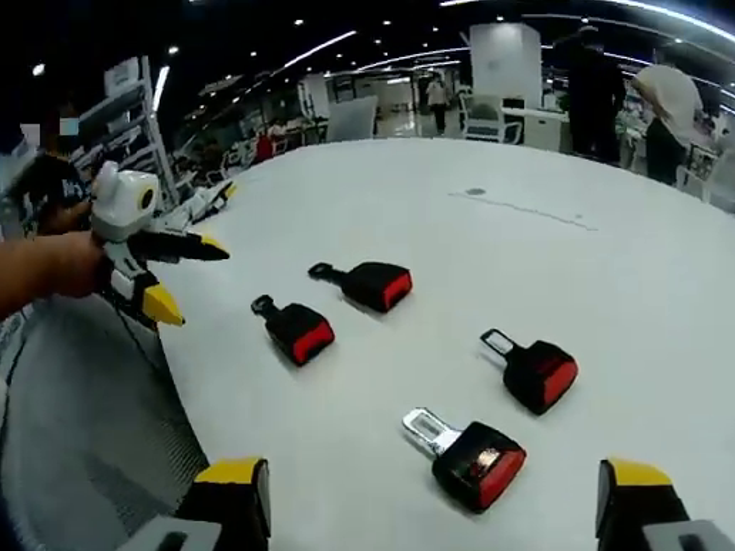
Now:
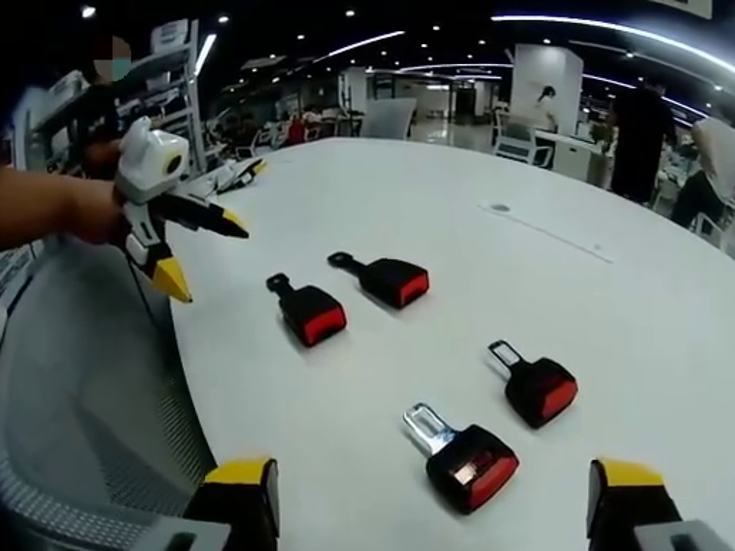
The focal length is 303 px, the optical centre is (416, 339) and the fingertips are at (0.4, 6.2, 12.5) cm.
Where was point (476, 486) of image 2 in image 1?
[485, 483]
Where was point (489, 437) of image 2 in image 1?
[492, 433]
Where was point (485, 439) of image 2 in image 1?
[488, 436]
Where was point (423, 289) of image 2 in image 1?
[407, 289]
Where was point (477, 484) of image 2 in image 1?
[486, 482]
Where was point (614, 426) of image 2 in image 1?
[619, 401]
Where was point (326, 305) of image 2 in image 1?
[312, 321]
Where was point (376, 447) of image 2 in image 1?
[379, 457]
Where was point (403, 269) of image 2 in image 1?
[385, 271]
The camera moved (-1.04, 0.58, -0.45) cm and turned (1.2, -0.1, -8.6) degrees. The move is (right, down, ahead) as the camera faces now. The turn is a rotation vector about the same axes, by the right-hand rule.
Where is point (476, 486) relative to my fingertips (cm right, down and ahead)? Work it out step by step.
In image 1: (485, 483)
Lens distortion: too large to triangulate
Estimated depth ≈ 17.3 cm
Right of the camera ≈ 3.8 cm
Down from the camera ≈ 9.3 cm
From the fingertips = (right, down, depth) − fingertips = (3.8, 9.3, 17.3) − (0.4, 6.2, 12.5) = (3.4, 3.1, 4.8) cm
Is that point where the fingertips would close? no
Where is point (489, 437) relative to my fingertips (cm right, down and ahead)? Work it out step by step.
In image 1: (492, 433)
Lens distortion: too large to triangulate
Estimated depth ≈ 19.7 cm
Right of the camera ≈ 5.0 cm
Down from the camera ≈ 6.8 cm
From the fingertips = (right, down, depth) − fingertips = (5.0, 6.8, 19.7) − (0.4, 6.2, 12.5) = (4.6, 0.6, 7.2) cm
Is that point where the fingertips would close? no
